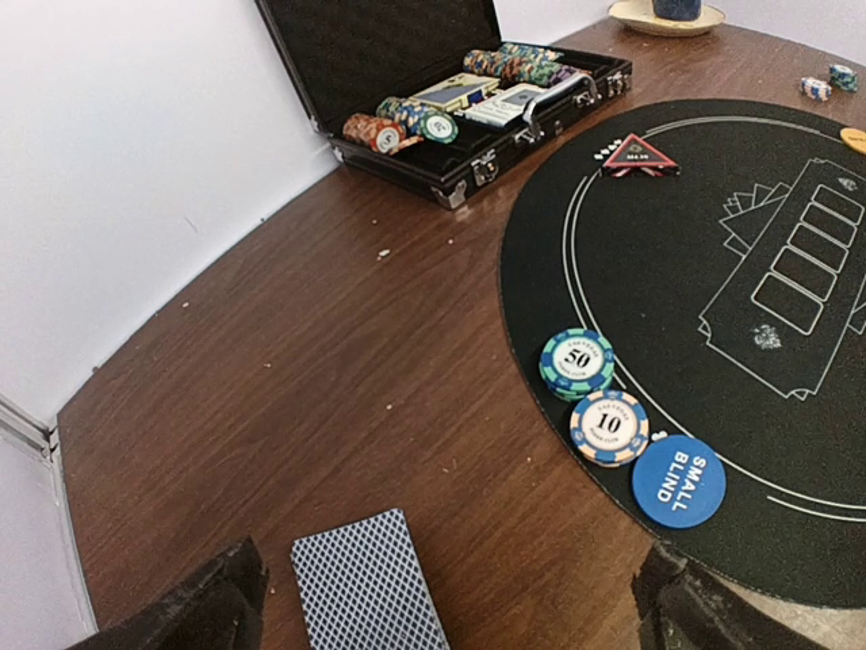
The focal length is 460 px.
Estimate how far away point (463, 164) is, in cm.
35.2
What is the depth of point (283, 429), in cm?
28.1
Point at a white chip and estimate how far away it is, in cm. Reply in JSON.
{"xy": [609, 427], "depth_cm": 21.5}
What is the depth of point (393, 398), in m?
0.274
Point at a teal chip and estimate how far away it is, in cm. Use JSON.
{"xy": [578, 360], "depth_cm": 23.8}
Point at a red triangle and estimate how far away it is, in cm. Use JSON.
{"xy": [639, 155], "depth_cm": 34.3}
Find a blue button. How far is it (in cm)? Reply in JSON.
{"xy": [677, 480], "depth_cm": 19.5}
